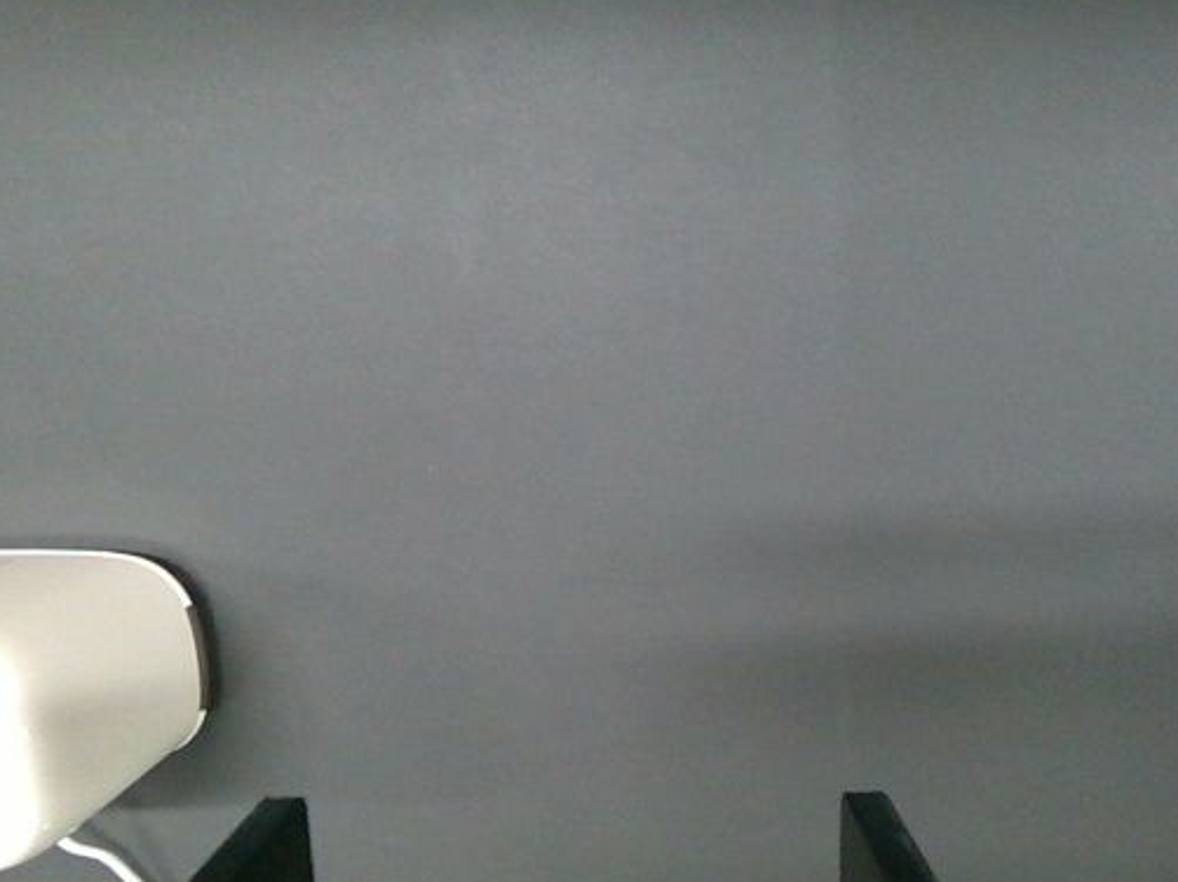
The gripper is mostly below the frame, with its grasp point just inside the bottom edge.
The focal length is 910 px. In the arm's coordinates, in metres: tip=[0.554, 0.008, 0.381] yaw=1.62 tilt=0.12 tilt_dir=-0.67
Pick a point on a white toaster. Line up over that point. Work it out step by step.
White toaster: at (34, 700)
Going straight down, the gripper lands at: (670, 499)
Offset right in the picture: about -0.302 m
Offset up in the picture: about -0.072 m
Picture right, in the arm's axes = (cos(yaw), sin(yaw)) = (cos(1.62), sin(1.62)) = (-0.049, 0.999)
Picture up, in the arm's axes = (-sin(yaw), cos(yaw)) = (-0.999, -0.049)
Move = offset right * picture right + offset up * picture up = -0.302 * (-0.049, 0.999) + (-0.072) * (-0.999, -0.049) = (0.087, -0.298) m
Target = tip + move = (0.554, 0.008) + (0.087, -0.298) = (0.641, -0.290) m
Distance to move = sqrt(0.087^2 + (-0.298)^2) = 0.310 m
Lined up before the move (within 0.02 m)? 0.310 >= 0.02, so no
